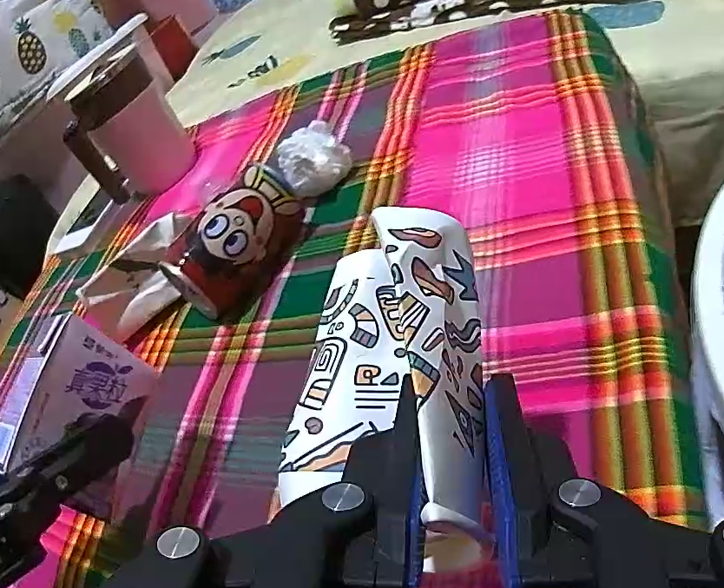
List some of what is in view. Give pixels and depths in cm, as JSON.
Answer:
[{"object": "crushed patterned paper cup", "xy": [389, 345], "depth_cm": 12.1}]

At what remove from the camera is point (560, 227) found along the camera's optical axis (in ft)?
0.781

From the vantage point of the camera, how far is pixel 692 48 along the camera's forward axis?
0.410 metres

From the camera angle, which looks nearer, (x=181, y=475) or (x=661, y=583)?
(x=661, y=583)

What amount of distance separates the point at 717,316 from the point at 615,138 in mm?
138

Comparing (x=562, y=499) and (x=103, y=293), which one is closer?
(x=562, y=499)

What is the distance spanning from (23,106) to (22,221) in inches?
10.27

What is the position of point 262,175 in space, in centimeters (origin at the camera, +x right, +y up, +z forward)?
(-6.0, 6.9, 31.1)

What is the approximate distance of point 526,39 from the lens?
38.2cm

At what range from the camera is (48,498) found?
0.483 feet

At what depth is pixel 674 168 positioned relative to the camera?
461 millimetres

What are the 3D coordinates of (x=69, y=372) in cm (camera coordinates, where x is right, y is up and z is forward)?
(-11.3, -3.1, 18.1)

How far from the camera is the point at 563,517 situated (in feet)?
0.237

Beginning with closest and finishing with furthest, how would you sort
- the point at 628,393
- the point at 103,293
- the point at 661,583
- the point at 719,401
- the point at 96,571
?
the point at 661,583
the point at 719,401
the point at 628,393
the point at 96,571
the point at 103,293

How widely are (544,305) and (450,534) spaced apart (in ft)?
0.450

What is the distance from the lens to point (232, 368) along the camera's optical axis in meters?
0.281

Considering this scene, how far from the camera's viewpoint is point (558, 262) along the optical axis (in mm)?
225

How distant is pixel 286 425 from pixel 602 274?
15.4 centimetres
